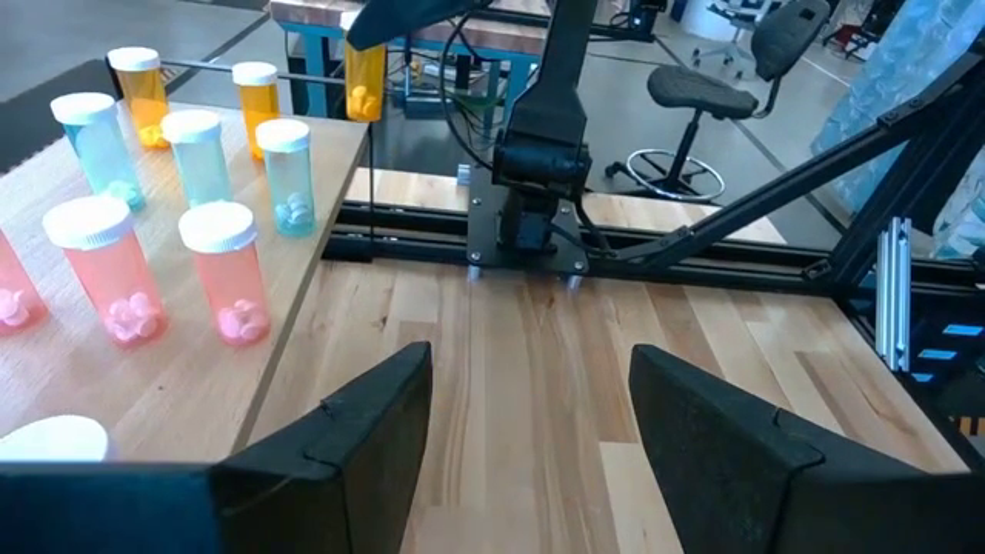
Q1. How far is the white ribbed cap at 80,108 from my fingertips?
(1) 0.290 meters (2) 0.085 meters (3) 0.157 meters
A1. (1)

